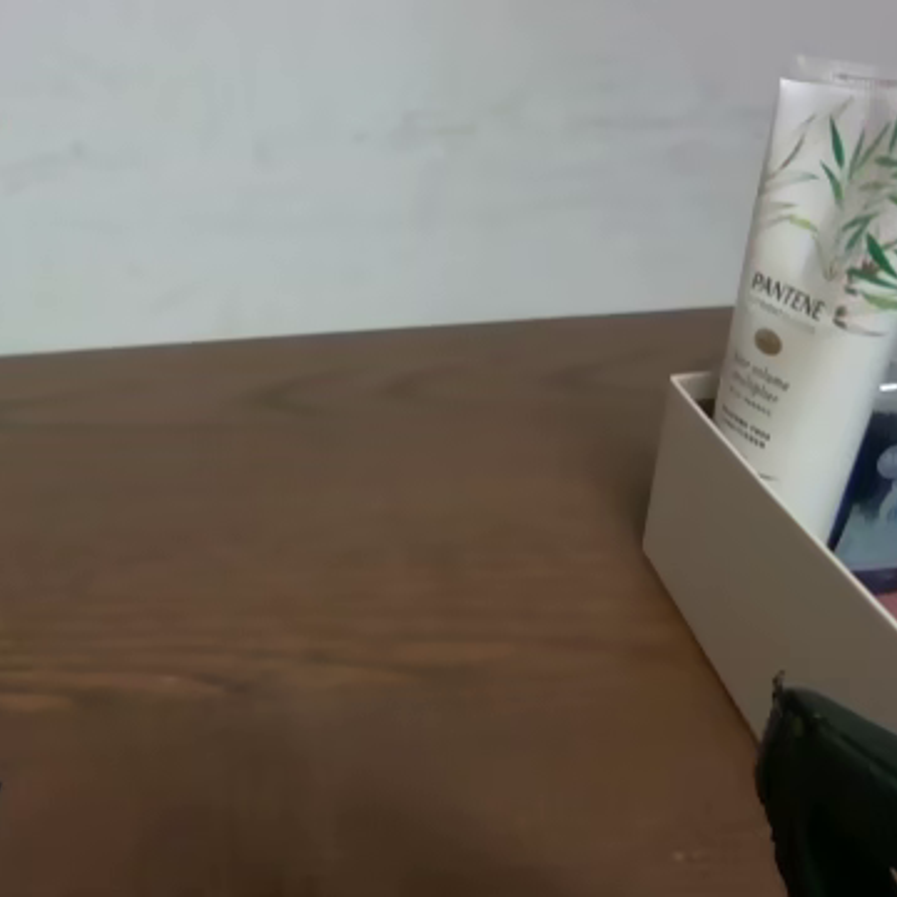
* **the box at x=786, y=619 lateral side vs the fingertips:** right
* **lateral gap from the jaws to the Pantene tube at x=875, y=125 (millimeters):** 153 to the right
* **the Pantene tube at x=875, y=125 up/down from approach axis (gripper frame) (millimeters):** 54 up
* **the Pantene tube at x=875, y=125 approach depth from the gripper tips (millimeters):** 183
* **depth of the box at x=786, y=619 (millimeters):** 259
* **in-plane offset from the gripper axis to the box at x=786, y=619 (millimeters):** 139 to the right; 90 down
